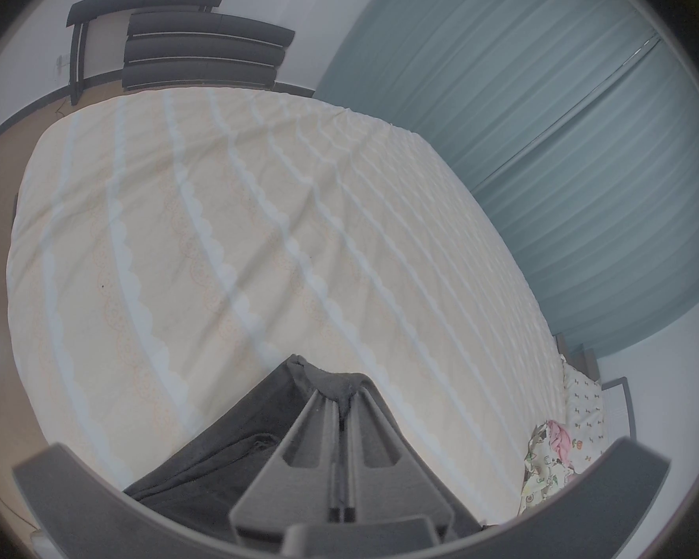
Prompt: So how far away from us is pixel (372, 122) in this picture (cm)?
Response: 57.5

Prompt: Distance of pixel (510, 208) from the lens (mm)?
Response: 1084

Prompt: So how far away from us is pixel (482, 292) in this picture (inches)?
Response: 17.7

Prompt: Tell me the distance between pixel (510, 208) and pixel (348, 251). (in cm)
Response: 139.8

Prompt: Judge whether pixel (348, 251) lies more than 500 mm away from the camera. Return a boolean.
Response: false

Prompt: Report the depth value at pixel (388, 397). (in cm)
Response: 19.6

